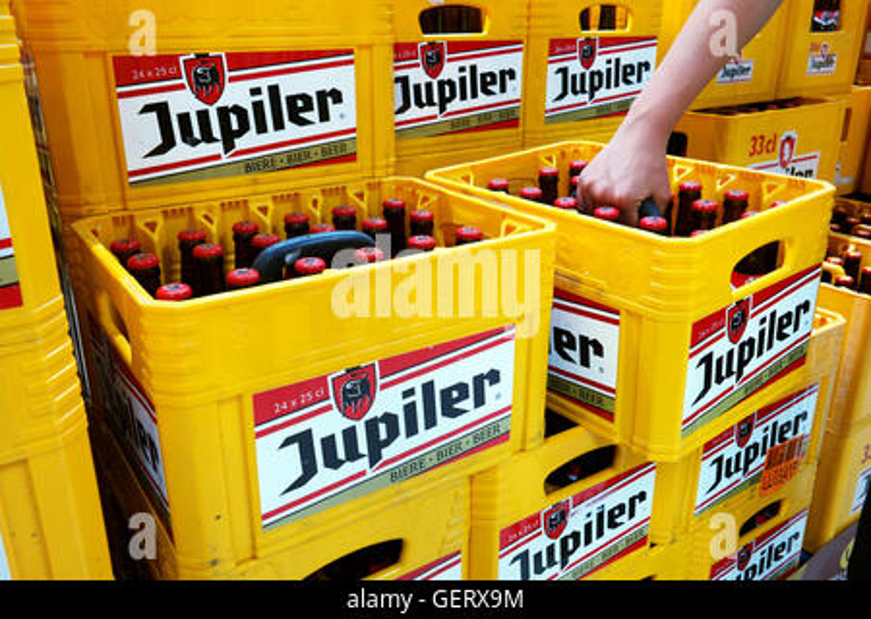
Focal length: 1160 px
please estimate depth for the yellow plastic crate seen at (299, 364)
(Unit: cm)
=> About 97.0 cm.
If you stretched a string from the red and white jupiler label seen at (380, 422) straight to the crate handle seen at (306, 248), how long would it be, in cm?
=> About 18.4 cm.
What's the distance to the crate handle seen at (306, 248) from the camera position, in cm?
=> About 109.3 cm.
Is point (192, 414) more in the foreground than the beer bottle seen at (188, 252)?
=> Yes.
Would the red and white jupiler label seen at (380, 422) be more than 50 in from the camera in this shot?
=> No.
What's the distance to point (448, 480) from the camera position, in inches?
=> About 44.0 in.
